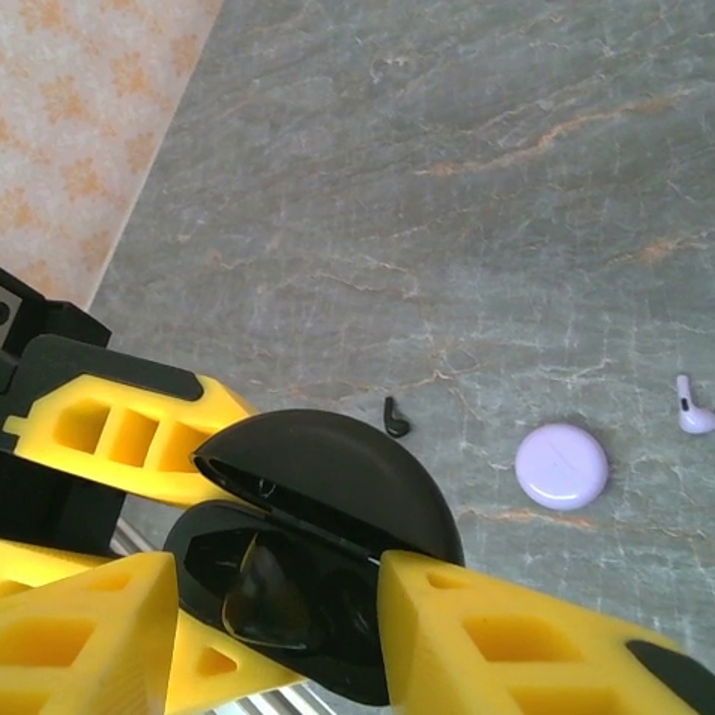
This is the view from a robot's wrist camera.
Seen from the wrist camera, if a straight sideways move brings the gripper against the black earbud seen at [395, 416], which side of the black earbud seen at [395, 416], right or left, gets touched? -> left
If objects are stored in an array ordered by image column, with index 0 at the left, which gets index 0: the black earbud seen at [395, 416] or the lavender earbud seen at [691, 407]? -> the black earbud
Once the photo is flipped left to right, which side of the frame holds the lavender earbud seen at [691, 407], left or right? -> left
